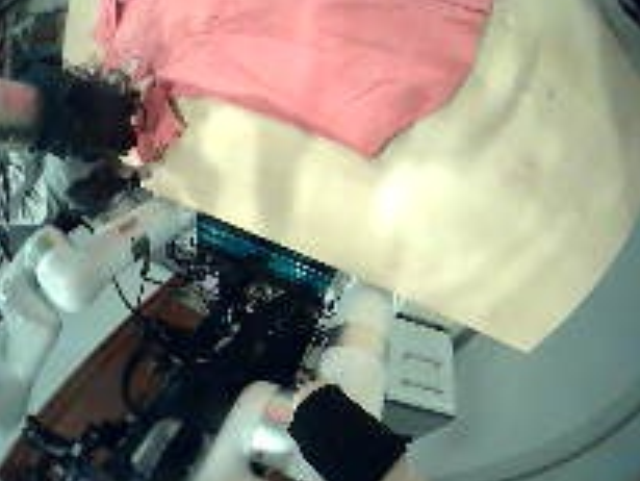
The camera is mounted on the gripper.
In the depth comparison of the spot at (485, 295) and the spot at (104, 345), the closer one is the spot at (485, 295).
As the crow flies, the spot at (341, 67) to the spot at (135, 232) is 414 millimeters.
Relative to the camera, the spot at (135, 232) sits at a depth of 344 millimeters.
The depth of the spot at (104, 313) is 1195 millimeters.
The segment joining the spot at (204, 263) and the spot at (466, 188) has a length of 550 millimeters.
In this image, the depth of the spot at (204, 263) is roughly 534 millimeters.
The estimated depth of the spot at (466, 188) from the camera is 266 millimeters.
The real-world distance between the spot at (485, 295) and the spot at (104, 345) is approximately 1881 millimeters.
